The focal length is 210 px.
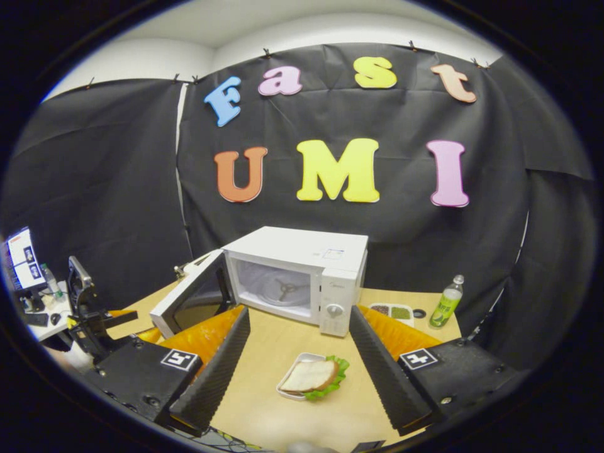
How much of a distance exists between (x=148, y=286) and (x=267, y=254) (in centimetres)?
84.2

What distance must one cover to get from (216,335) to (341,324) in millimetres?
476

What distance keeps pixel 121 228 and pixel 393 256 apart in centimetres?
132.0

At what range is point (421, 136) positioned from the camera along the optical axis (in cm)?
63.4

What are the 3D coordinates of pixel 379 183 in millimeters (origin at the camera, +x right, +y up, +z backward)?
(319, 201, -766)

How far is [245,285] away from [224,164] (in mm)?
726

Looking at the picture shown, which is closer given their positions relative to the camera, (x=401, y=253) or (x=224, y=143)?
(x=401, y=253)

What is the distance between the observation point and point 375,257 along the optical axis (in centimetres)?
82.4

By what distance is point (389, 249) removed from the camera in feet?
2.597

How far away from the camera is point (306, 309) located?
587 mm

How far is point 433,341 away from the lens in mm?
75

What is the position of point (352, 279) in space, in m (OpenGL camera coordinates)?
(0.115, -0.133, -0.428)

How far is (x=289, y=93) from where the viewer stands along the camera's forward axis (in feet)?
2.500

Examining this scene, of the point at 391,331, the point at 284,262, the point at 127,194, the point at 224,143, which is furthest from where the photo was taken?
the point at 224,143

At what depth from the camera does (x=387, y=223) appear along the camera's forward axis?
0.773m

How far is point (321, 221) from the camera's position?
0.891 metres

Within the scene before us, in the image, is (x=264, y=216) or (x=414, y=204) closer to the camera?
(x=414, y=204)
